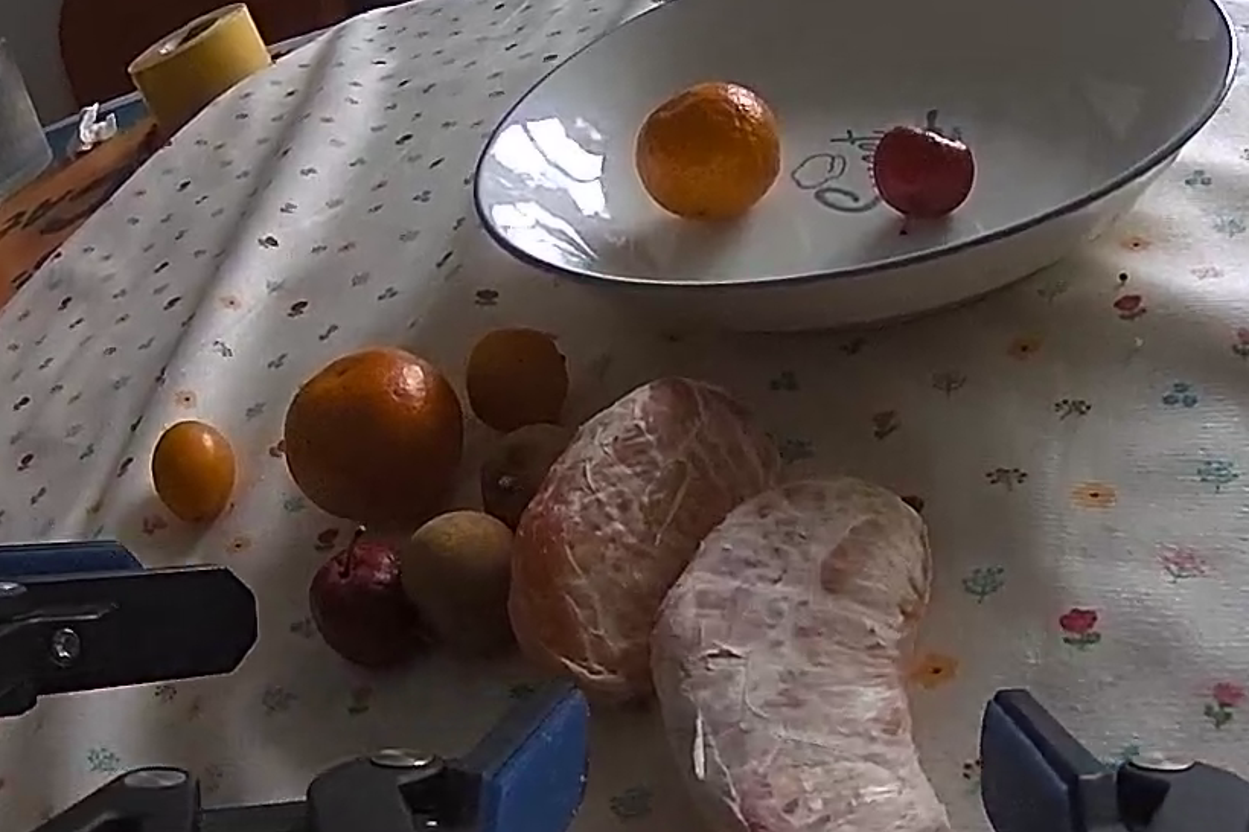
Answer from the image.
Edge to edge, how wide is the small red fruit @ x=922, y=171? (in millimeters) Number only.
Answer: 26
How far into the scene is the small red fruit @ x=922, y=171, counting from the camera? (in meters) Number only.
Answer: 0.274
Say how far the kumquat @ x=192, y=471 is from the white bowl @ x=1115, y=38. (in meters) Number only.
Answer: 0.283
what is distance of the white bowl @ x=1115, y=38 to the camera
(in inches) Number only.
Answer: 12.0
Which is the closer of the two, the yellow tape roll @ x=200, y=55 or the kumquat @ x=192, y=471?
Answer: kumquat
